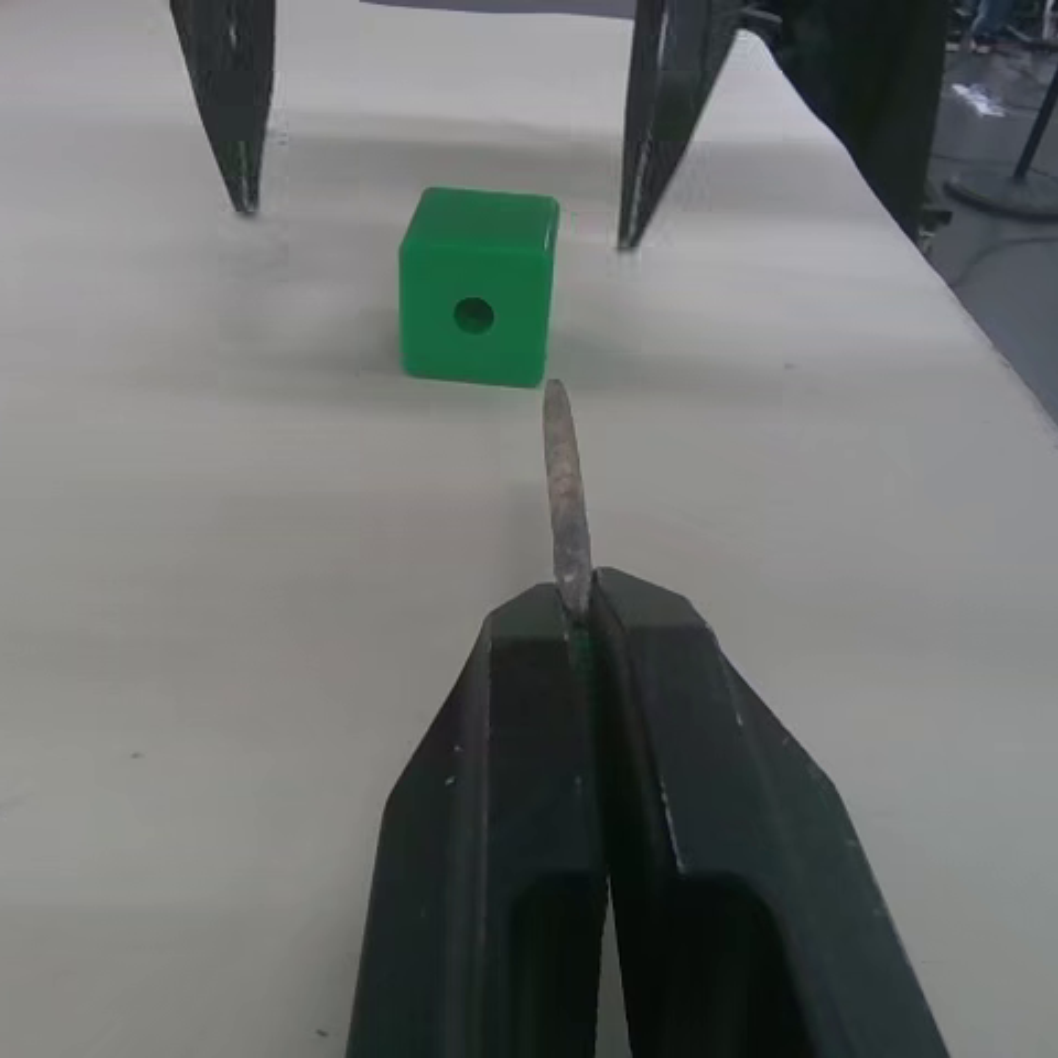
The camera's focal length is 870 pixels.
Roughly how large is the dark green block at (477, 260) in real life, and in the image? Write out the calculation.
Real span: about 3.9 cm
Edge pixels: (467, 381), (483, 190)
Span in pixels = sqrt((483 - 467)^2 + (381 - 190)^2) = 192 px
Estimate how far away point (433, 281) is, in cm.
16.1
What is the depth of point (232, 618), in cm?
12.0
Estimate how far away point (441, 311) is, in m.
0.164
